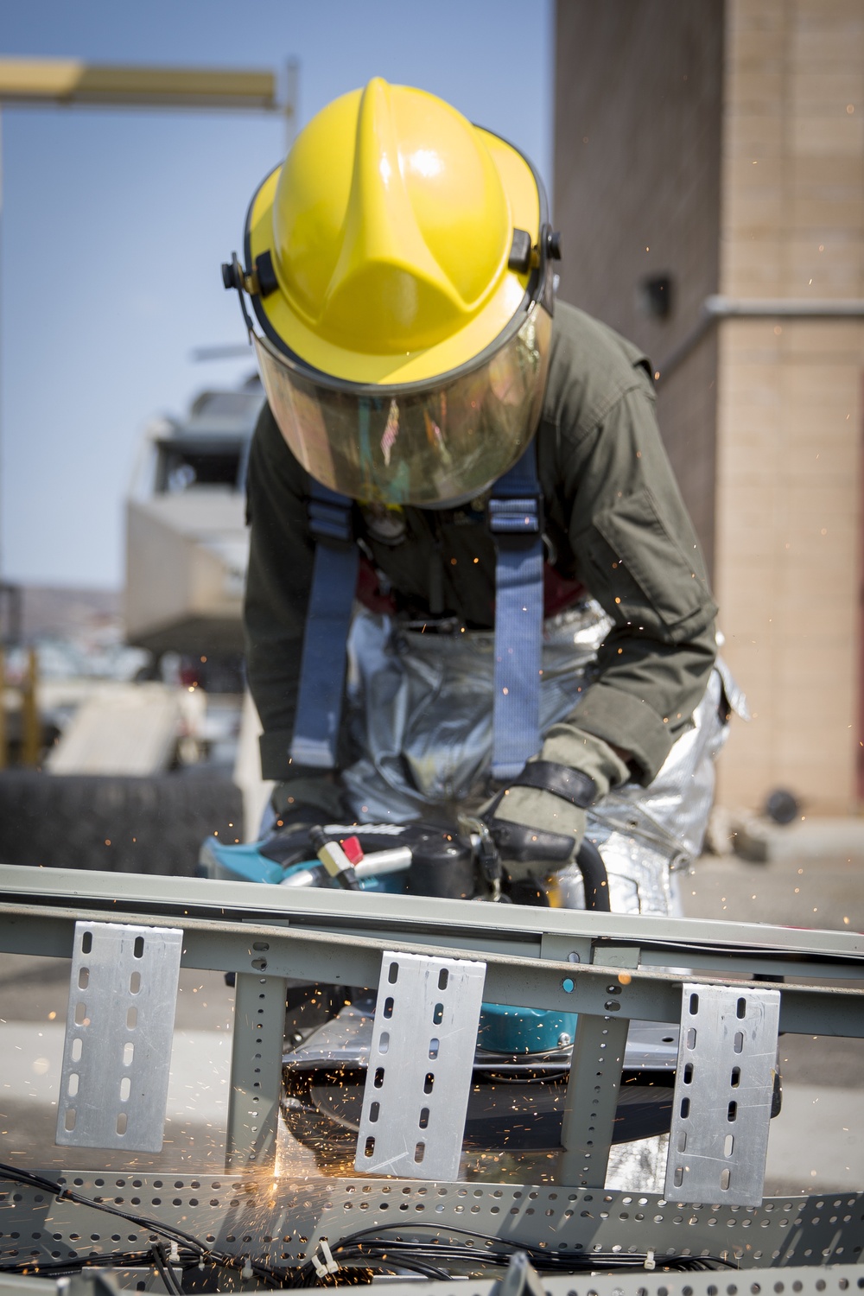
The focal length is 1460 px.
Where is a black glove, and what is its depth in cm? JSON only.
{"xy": [540, 816], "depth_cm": 134.3}
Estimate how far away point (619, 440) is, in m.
1.464
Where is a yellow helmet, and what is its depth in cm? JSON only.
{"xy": [402, 300], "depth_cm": 136.2}
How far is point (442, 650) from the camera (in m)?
1.695
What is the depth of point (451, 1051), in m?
1.037
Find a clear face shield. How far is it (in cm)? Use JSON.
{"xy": [414, 420], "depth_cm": 141.7}
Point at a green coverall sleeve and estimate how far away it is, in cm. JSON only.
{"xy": [635, 587], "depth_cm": 145.4}
